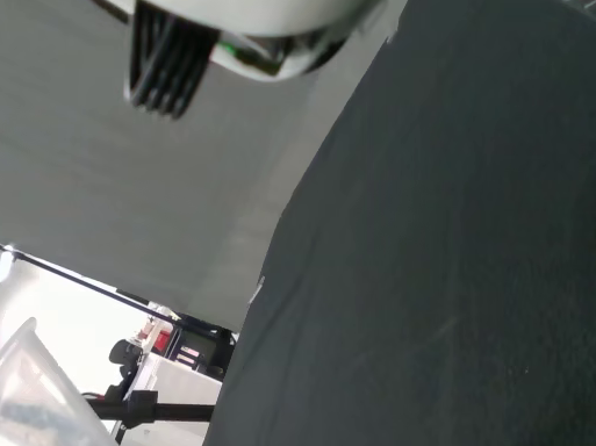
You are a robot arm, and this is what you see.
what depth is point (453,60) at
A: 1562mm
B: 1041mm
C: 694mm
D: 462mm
D: 462mm
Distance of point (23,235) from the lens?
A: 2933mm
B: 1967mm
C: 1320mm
C: 1320mm
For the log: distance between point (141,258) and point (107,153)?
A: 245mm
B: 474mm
A: 245mm
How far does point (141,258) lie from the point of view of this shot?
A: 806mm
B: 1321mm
B: 1321mm
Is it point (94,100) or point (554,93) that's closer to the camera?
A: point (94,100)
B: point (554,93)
B: point (554,93)
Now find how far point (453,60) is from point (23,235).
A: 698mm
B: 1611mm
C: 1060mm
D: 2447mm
C: 1060mm
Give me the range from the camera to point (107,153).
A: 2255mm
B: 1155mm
B: 1155mm
